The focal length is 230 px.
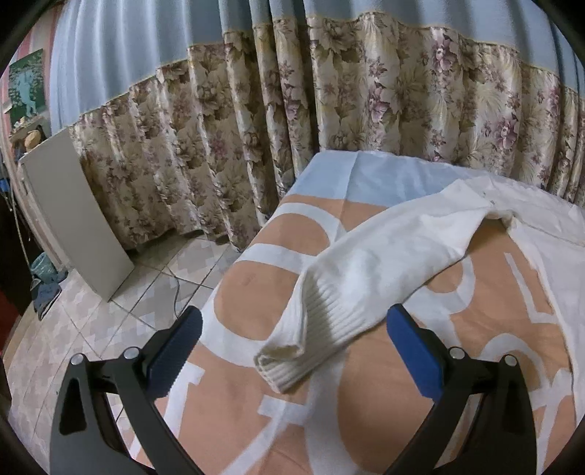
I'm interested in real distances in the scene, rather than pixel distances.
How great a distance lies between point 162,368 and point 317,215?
24.5 cm

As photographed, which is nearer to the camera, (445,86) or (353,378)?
(353,378)

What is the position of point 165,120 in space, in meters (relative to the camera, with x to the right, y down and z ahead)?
(-0.542, -0.509, 0.747)

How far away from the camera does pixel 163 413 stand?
0.104 meters

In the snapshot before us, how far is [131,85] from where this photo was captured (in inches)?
25.79

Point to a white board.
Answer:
[73, 204]

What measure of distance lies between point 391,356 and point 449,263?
123 mm

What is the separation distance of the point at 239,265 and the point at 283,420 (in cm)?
15.0

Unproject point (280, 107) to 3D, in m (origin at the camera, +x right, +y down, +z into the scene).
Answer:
(-0.037, -0.400, 0.597)

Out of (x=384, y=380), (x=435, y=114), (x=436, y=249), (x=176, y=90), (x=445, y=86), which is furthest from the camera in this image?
(x=176, y=90)

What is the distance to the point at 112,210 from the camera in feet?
3.202

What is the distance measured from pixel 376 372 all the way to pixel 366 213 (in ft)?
0.648

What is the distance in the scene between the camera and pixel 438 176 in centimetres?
35.0

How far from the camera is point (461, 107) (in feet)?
1.499

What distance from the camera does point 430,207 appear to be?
0.275 meters

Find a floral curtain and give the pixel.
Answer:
[238,128]

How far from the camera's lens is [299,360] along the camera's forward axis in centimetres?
13.3

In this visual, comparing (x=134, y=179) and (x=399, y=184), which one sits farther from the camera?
(x=134, y=179)

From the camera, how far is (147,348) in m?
0.065
